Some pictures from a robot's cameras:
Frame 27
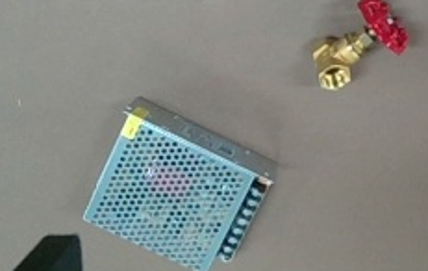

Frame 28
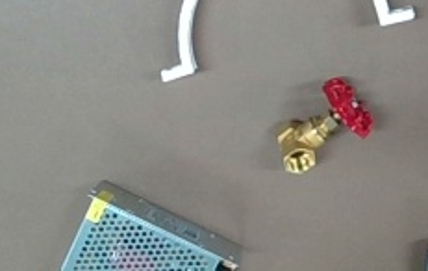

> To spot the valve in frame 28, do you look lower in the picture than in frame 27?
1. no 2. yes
2. yes
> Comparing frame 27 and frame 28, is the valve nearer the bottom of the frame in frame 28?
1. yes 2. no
1. yes
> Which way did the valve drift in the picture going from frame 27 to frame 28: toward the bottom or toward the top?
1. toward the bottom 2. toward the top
1. toward the bottom
